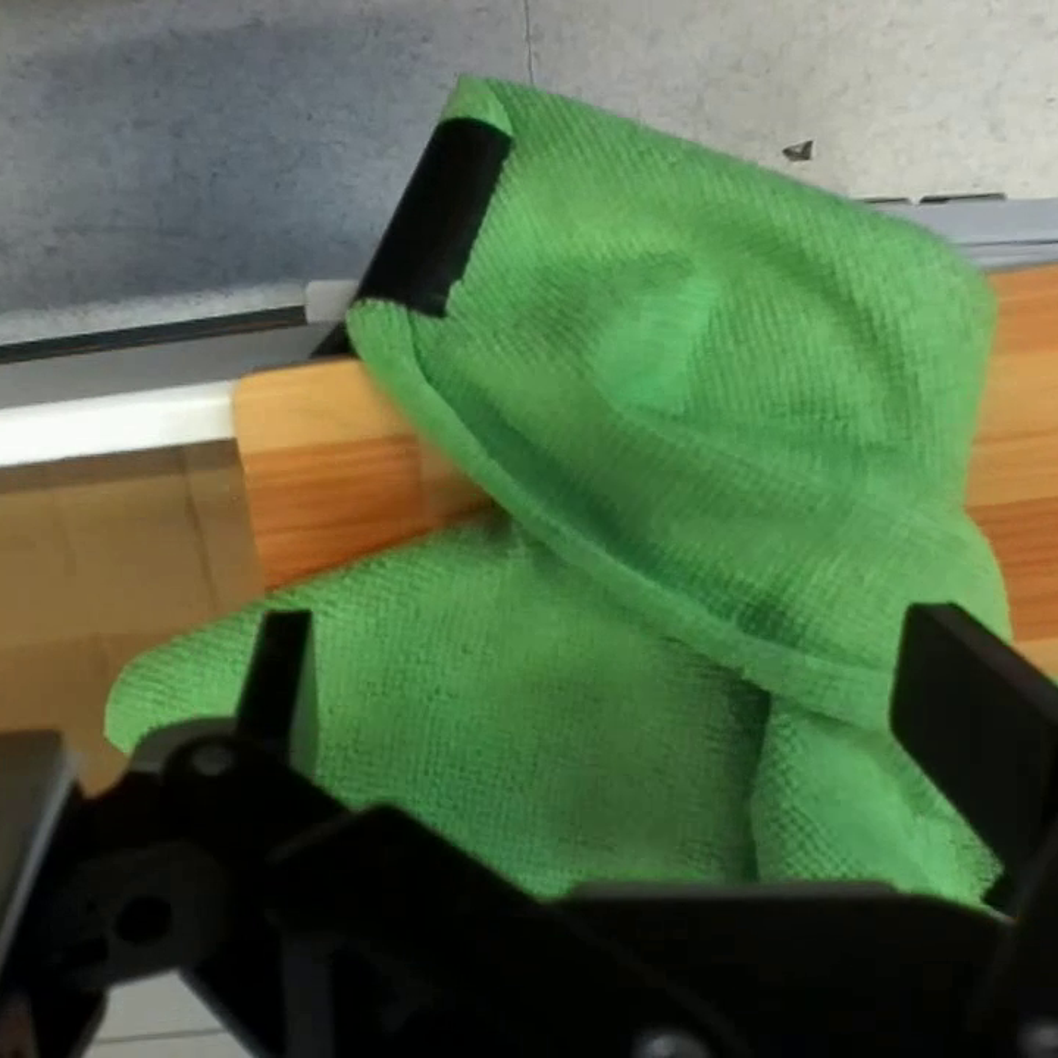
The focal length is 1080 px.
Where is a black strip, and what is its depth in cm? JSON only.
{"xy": [435, 213], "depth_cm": 23.1}
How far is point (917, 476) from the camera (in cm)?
21.1
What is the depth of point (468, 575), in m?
0.233
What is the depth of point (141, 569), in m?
0.332
